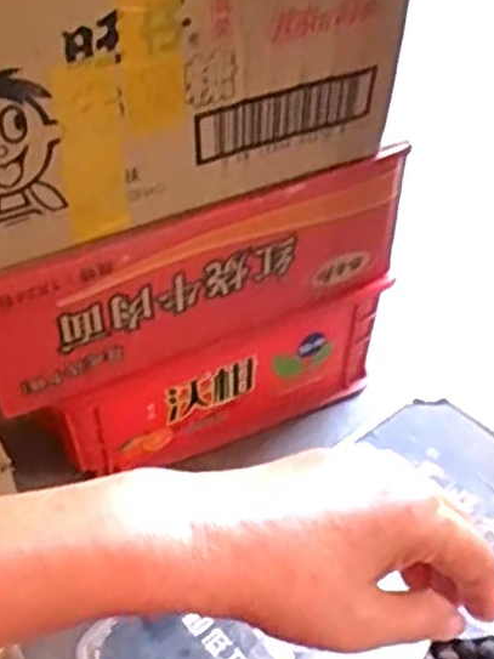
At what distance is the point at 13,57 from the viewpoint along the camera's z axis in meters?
0.50

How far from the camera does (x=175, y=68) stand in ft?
1.86

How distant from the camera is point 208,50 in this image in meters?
0.57

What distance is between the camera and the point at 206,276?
0.69 meters

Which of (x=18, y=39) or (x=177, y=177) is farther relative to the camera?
(x=177, y=177)

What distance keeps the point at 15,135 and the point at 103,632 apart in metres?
0.37

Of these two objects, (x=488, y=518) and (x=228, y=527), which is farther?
(x=488, y=518)

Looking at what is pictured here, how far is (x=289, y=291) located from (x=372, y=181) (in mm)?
116

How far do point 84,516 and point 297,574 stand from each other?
72 millimetres

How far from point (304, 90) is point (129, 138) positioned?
136 mm

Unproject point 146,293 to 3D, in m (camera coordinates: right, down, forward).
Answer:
(-0.080, -0.029, 0.666)

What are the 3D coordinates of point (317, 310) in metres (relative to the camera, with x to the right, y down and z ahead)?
(0.065, -0.017, 0.795)

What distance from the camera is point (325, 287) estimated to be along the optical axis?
0.78m

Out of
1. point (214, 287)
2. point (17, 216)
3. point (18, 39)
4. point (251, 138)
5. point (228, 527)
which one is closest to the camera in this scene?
point (228, 527)

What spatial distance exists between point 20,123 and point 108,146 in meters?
0.07

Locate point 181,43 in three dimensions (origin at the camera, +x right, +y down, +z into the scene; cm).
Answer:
(-4.3, -18.4, 55.7)

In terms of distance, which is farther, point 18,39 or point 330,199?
point 330,199

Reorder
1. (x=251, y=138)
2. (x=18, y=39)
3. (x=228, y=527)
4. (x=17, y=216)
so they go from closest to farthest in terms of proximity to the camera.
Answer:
(x=228, y=527)
(x=18, y=39)
(x=17, y=216)
(x=251, y=138)

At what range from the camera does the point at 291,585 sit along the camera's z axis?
0.879ft

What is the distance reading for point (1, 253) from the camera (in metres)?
0.58

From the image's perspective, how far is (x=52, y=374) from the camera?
0.67 m

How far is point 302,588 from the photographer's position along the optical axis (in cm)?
26.9

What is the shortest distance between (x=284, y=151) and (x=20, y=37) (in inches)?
8.93
